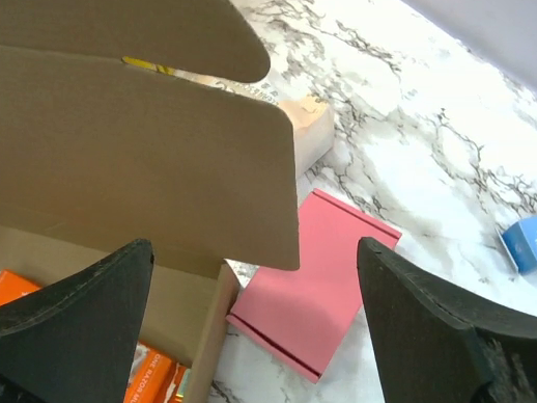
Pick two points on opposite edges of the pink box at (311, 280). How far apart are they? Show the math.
Actual size ≈ 12.9 cm
Endpoints: (270, 352), (353, 207)
Apparent size = sqrt((353 - 270)^2 + (352 - 207)^2) = 167 px
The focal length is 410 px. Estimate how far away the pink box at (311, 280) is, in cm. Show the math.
Distance = focal length * actual size / apparent size = 410 * 12.9 / 167 = 31.7 cm
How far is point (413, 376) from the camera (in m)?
0.092
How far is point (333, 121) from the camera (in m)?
0.357
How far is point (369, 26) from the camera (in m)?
0.457
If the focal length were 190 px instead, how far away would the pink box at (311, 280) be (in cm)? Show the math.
Distance = focal length * actual size / apparent size = 190 * 12.9 / 167 = 14.7 cm
